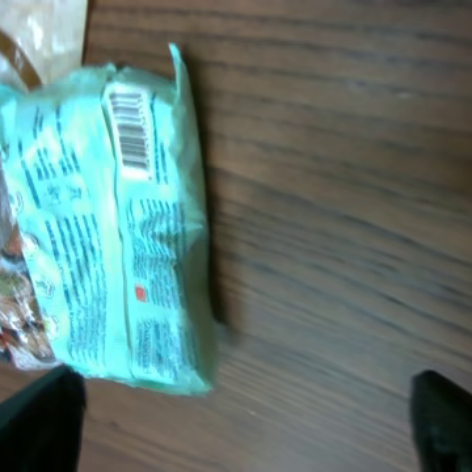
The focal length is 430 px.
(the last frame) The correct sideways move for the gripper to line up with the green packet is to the left.
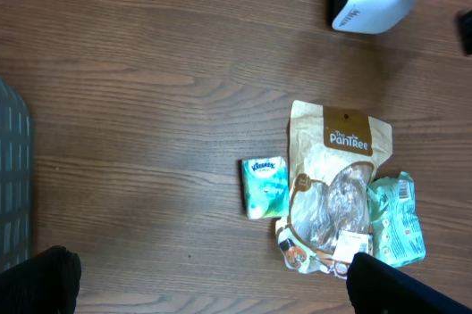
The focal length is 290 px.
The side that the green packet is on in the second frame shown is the right.
